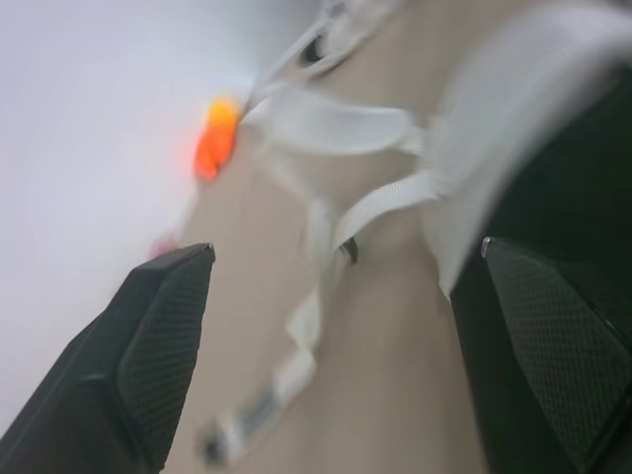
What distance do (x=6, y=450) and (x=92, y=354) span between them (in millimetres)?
14

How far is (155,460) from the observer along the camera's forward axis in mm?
66

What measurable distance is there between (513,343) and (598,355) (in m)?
0.028

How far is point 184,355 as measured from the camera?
0.077 m

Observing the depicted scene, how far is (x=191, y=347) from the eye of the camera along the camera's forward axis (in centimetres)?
8.2

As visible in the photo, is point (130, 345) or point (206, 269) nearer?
point (130, 345)

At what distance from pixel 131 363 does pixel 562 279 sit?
0.245 feet

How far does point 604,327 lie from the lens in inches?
2.37

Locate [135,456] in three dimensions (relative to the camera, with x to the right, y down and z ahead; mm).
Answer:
(-29, 35, 61)

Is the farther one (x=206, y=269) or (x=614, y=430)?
(x=206, y=269)

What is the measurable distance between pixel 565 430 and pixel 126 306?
0.081 metres

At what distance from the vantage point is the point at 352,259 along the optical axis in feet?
0.713

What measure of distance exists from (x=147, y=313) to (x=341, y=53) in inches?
18.87

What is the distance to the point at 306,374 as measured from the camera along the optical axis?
0.205m

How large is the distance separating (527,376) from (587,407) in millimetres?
20

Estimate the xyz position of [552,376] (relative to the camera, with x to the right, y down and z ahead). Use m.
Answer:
(0.044, 0.026, 0.072)

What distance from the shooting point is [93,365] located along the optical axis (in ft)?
0.182

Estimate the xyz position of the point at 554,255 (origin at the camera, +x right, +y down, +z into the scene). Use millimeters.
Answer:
(48, 4, 78)

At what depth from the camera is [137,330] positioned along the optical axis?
0.199 ft

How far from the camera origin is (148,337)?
6.3 centimetres
